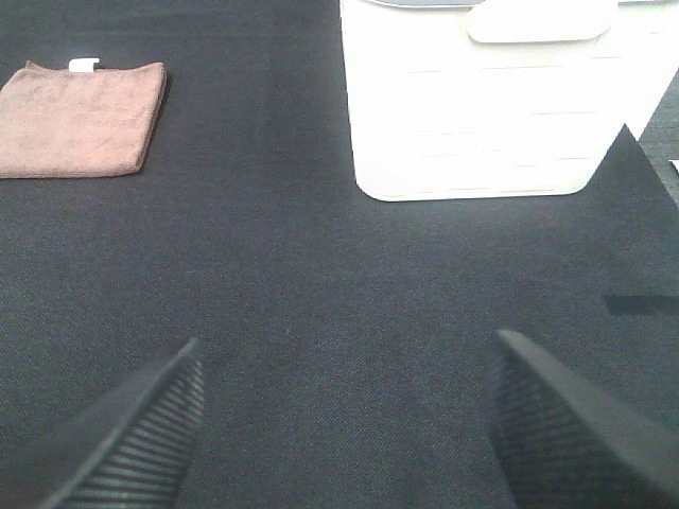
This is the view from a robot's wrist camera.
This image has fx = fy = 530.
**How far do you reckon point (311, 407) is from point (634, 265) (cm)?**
approx 28.7 centimeters

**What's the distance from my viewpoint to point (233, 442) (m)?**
About 0.349 meters.

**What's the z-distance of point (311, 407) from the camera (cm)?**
Its depth is about 36.4 centimeters.

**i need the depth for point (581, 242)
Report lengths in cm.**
Roughly 45.5 centimeters.

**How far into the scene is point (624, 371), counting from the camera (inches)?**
Roughly 15.0 inches from the viewpoint.

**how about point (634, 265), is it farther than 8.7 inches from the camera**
yes

